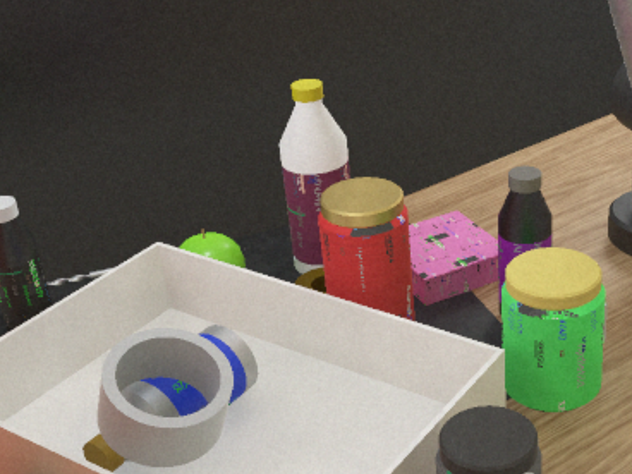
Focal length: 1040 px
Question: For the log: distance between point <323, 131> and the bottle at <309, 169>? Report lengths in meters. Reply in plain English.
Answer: The real-world distance between point <323, 131> and the bottle at <309, 169> is approximately 0.039 m.

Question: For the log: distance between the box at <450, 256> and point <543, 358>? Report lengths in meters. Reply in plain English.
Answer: The real-world distance between the box at <450, 256> and point <543, 358> is approximately 0.231 m.

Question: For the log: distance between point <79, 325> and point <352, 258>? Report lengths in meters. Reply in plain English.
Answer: The real-world distance between point <79, 325> and point <352, 258> is approximately 0.260 m.

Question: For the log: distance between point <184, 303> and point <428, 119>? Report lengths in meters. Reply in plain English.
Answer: The real-world distance between point <184, 303> and point <428, 119> is approximately 0.739 m.

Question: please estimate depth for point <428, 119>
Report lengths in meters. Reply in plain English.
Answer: Point <428, 119> sits 1.665 m from the camera.

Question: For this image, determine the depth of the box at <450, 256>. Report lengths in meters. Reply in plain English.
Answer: The scene depth at the box at <450, 256> is 1.037 m.

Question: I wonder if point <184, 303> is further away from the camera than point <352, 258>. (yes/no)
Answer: yes

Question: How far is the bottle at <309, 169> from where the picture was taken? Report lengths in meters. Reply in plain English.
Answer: Measured from the camera, the bottle at <309, 169> is 1.028 m away.

